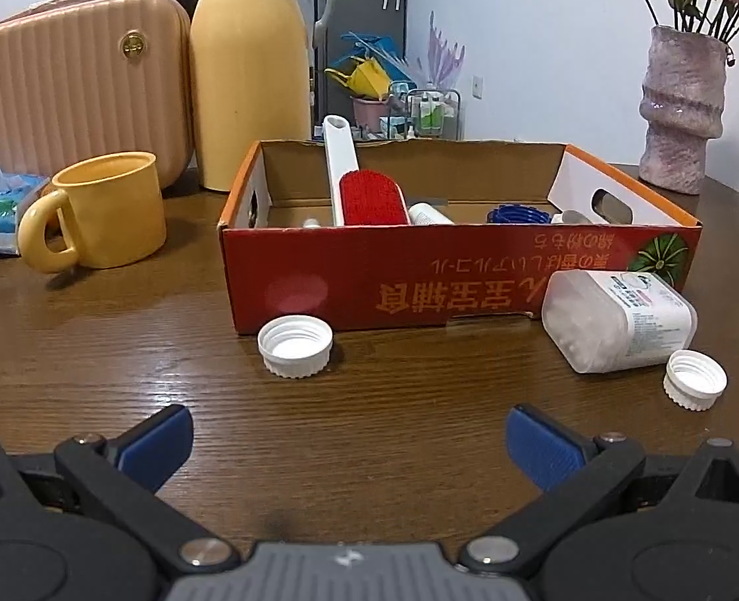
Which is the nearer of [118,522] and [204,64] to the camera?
[118,522]

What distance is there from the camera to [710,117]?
1.776 feet

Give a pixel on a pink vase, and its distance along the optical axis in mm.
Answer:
(681,111), 554 mm

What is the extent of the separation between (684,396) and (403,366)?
16.8 cm

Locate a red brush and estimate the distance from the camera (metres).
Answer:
[372,197], 0.369 metres

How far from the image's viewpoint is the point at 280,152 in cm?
45.7

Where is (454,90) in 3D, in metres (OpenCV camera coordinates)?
(0.378, -0.916, 2.000)

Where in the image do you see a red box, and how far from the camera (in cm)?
[458,282], 29.1 cm

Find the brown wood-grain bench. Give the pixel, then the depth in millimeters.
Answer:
(89, 375), 256 millimeters

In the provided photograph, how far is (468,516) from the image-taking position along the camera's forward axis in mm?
189

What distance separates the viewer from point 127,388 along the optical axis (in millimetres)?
249

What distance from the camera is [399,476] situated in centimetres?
20.9

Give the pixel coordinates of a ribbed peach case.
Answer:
(70, 88)

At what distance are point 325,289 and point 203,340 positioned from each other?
0.276ft

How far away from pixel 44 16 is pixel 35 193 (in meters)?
0.200

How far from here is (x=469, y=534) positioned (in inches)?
7.15

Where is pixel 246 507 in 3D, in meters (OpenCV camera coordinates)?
(-0.051, 0.088, 0.191)

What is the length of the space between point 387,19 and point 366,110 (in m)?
0.698

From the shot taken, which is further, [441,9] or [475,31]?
[441,9]

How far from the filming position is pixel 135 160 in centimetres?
40.6

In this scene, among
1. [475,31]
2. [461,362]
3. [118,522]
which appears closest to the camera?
[118,522]

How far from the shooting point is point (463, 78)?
6.482ft

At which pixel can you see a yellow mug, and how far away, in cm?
[107, 220], 35.1 cm
